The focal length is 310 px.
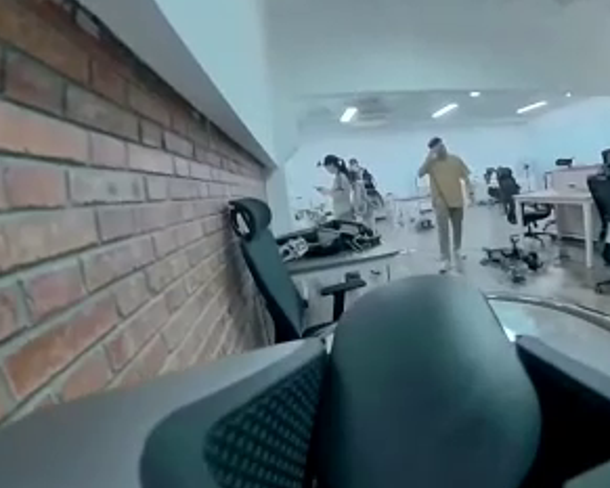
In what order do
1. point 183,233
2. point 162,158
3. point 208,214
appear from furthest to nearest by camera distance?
point 208,214, point 183,233, point 162,158

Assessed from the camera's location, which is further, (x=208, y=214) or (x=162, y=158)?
(x=208, y=214)

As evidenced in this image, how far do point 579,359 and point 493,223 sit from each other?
4.989 metres

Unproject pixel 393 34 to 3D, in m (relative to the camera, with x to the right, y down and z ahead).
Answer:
(0.773, -2.125, 2.686)

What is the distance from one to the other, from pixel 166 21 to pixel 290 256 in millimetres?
1555

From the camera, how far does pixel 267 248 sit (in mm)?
1429

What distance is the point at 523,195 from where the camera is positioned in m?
3.164

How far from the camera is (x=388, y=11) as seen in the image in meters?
2.618

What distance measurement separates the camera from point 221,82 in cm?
78.0

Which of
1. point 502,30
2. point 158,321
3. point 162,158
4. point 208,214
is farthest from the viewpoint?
point 502,30

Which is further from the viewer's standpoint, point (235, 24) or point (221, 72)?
point (235, 24)

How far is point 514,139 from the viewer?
435.7 centimetres

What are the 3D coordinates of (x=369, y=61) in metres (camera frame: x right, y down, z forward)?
(0.553, -1.799, 2.767)

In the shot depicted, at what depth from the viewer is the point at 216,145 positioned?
1.282 metres

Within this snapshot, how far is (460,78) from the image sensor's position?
278.4cm

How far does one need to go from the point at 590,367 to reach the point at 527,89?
4119mm

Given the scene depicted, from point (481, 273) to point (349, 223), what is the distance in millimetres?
1845

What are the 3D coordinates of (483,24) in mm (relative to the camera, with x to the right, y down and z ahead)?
(1854, -2488, 2602)

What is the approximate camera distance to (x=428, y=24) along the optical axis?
2.639 meters

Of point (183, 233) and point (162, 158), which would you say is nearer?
point (162, 158)

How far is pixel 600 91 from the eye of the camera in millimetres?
2643

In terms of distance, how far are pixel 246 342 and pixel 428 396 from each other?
131.1 centimetres
